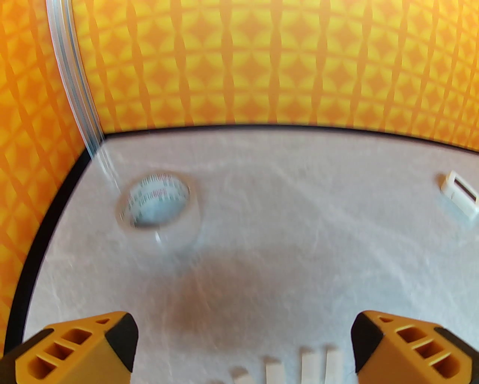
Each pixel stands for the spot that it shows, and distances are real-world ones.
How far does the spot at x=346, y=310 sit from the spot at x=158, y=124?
I get 0.432 metres.
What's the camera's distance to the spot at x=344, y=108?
Around 0.410 metres.
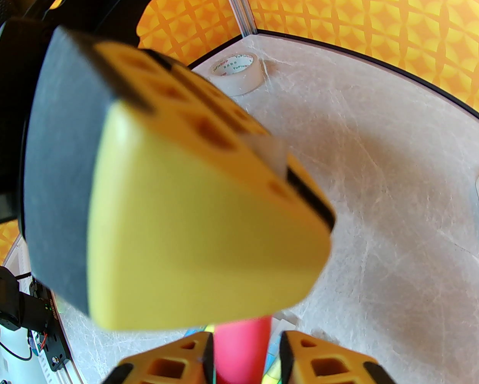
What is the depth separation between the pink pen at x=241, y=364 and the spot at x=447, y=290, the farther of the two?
My estimate is 0.105 metres.
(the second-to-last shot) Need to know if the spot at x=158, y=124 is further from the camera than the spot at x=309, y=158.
Yes
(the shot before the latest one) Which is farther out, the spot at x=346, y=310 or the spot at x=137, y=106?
My answer is the spot at x=137, y=106.
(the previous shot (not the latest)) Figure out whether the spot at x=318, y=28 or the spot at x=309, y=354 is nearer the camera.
the spot at x=309, y=354
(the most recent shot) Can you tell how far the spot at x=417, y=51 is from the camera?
About 0.312 metres from the camera.
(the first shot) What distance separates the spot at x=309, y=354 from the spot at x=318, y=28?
That's roughly 0.430 metres.
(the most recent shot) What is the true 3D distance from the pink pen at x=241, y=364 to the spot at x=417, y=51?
0.503 metres or so.
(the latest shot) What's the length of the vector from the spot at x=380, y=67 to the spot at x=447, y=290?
roughly 0.399 metres
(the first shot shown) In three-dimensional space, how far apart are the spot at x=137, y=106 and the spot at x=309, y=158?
I'd say 0.320 metres.
